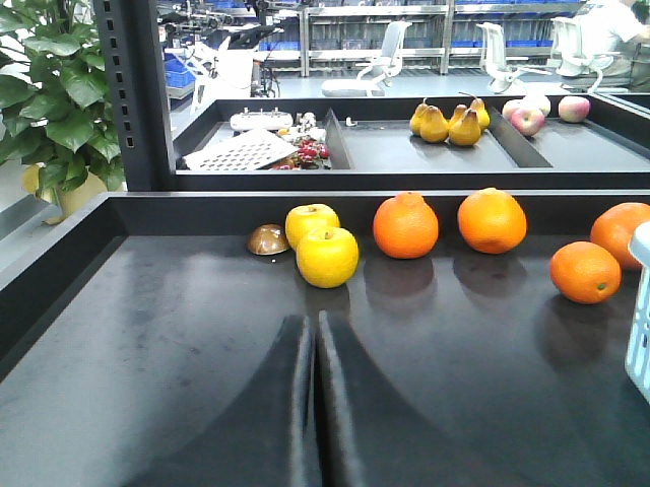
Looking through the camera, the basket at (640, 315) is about 459 millimeters away.
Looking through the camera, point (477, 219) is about 727 millimeters away.
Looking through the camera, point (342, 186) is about 903 millimeters away.
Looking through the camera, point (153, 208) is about 806 millimeters away.
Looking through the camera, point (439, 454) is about 65 millimeters away.
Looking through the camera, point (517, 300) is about 645 millimeters away.
